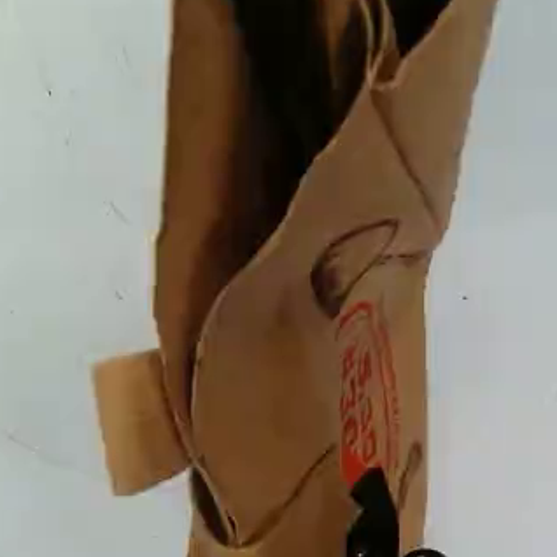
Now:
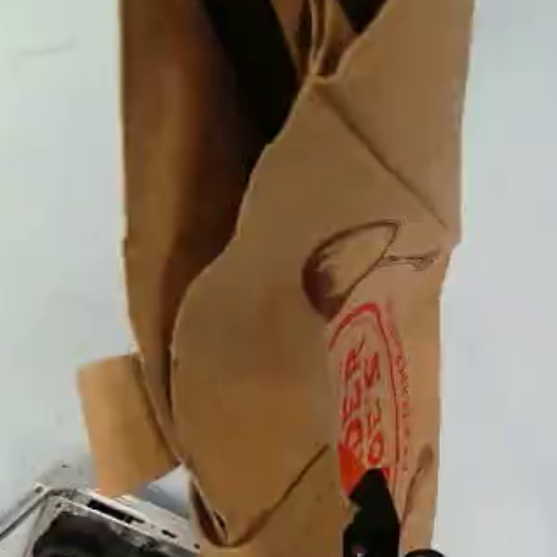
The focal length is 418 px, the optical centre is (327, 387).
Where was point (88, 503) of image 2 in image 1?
out of view
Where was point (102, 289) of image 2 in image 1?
out of view
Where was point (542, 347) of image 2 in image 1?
out of view
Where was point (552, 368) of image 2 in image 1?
out of view
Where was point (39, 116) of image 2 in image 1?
out of view
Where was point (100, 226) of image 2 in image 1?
out of view
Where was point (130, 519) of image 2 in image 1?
out of view
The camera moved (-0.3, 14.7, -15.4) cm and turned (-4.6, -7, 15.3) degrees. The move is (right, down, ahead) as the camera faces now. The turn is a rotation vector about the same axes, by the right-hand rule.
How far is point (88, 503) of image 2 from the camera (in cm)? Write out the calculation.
Same point in image 1: out of view, so can't triangulate
Estimated depth ~ 60.0 cm
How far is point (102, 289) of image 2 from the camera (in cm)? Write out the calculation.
Same point in image 1: out of view, so can't triangulate
Estimated depth ~ 58.5 cm
